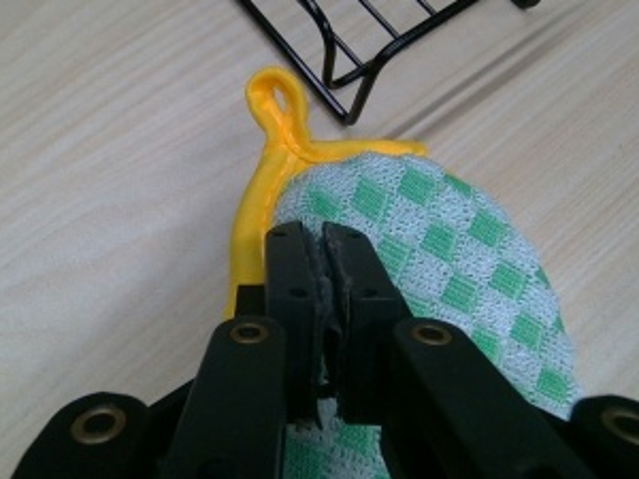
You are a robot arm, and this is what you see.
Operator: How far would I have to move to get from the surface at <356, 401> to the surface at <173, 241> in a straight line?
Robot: 4 inches
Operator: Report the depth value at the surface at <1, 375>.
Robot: 6 inches
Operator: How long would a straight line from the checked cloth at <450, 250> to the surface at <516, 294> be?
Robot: 1 inch
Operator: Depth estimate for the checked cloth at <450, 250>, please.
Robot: 6 inches
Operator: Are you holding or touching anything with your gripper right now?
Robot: Nothing clearly held; the jaws look closed over the fabric
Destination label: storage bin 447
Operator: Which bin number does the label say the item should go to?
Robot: Bin 447
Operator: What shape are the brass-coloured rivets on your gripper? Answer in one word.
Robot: Round
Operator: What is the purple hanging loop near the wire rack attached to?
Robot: The hanging loop is yellow, not purple, and it is attached to a green and white checked fabric item.
